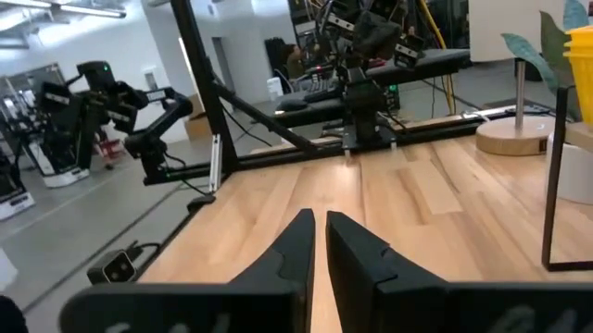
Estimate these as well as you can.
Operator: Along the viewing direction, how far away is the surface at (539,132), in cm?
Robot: 52.7 cm
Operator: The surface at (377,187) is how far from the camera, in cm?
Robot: 54.2 cm
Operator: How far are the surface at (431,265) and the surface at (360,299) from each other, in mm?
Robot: 311 mm
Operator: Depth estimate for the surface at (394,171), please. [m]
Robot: 0.590 m
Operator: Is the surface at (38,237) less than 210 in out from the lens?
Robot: yes
